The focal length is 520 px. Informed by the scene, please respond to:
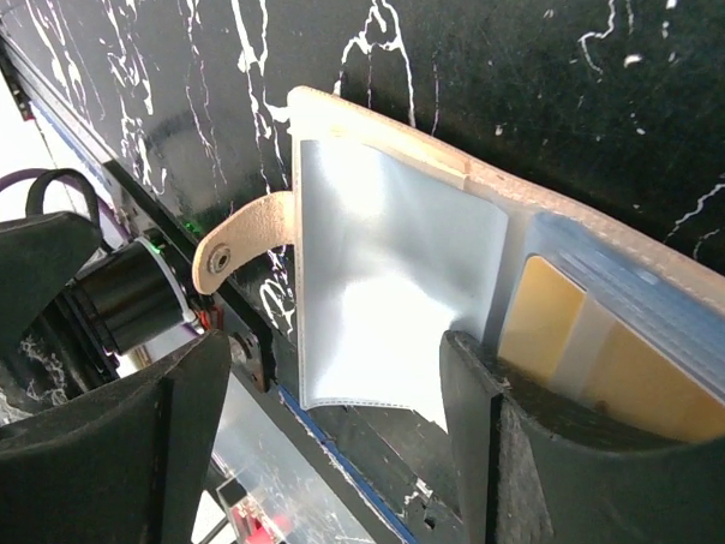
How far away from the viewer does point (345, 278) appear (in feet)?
0.51

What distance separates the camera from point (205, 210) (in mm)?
266

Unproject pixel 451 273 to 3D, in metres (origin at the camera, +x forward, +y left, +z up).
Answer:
(0.130, -0.022, 0.000)

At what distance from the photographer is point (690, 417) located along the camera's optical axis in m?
0.08

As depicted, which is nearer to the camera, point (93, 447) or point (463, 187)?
point (93, 447)

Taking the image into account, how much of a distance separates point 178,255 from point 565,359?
272mm

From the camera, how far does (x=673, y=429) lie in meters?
0.09

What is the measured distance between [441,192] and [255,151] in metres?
0.10

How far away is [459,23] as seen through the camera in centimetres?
10.2

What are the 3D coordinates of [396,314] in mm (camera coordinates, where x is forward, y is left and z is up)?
(157, -10, -13)

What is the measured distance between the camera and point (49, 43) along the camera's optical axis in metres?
0.34

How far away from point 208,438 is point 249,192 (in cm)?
10.9

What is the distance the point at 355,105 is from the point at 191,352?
7.2cm

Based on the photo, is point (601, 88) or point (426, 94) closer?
point (601, 88)

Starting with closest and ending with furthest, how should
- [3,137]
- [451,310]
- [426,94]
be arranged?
[426,94] < [451,310] < [3,137]

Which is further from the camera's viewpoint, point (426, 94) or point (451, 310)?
point (451, 310)

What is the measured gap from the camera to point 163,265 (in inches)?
12.64

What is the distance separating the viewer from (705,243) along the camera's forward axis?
0.09 meters

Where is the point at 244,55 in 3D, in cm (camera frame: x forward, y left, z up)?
(16.7, 3.8, 6.9)

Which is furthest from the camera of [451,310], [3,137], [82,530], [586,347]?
[3,137]

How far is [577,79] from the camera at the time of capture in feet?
0.29

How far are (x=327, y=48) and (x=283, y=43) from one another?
19mm
